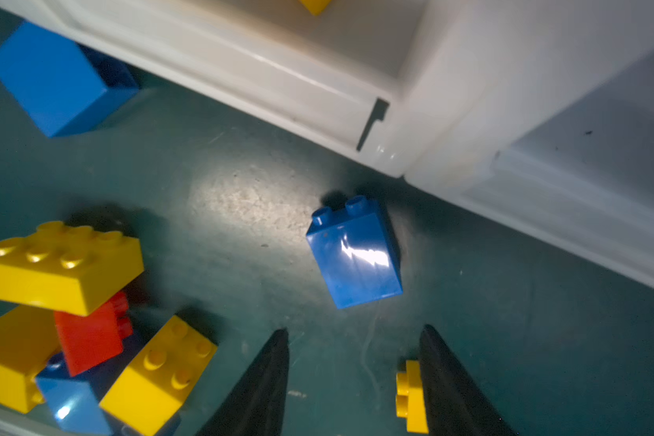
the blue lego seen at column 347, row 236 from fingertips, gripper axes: right: 0.002 m, up: 0.022 m, forward: 0.030 m
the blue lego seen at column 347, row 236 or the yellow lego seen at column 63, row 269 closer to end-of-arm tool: blue lego
